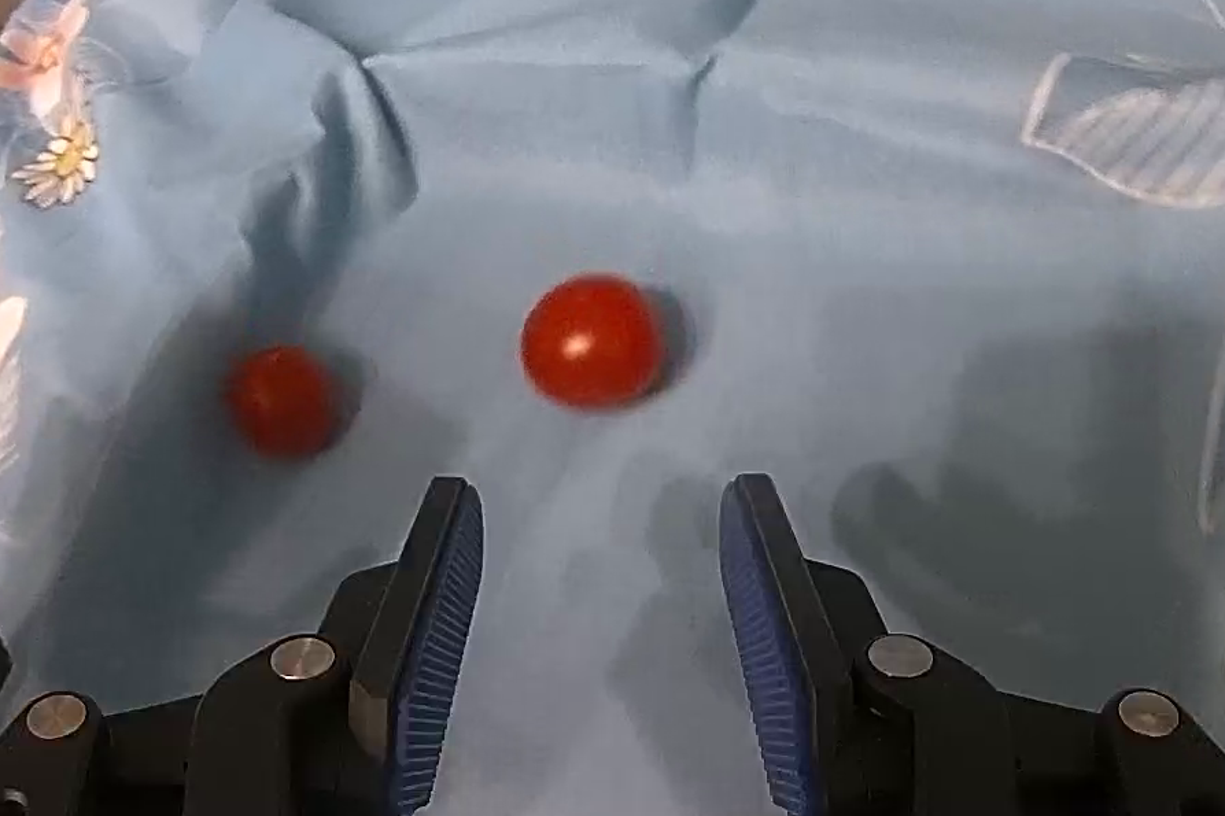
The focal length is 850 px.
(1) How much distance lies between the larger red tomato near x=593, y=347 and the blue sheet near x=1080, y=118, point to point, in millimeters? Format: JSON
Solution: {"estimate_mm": 129}
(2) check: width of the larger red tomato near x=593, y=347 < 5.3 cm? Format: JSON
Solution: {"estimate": true}
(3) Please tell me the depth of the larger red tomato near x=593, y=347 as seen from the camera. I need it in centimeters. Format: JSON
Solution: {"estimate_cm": 18.2}
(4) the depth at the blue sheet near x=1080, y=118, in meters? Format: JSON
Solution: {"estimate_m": 0.179}
